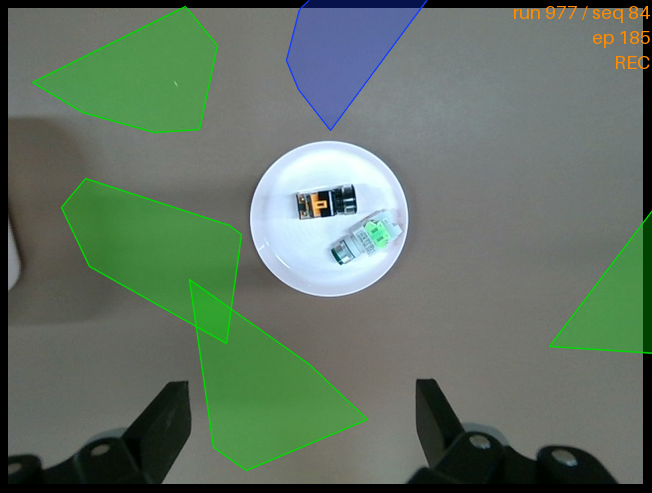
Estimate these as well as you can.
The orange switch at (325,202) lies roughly 0.284 m from the fingertips.
